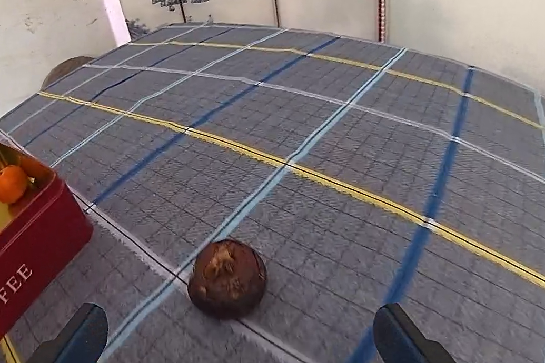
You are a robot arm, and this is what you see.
Question: is the dark brown fruit at column 226, row 286 thinner than 5 cm across
(yes/no)
Answer: Yes.

Question: i need the depth for the dark brown fruit at column 226, row 286
Use a full sentence.
Answer: The estimated depth of the dark brown fruit at column 226, row 286 from the camera is 14.2 cm.

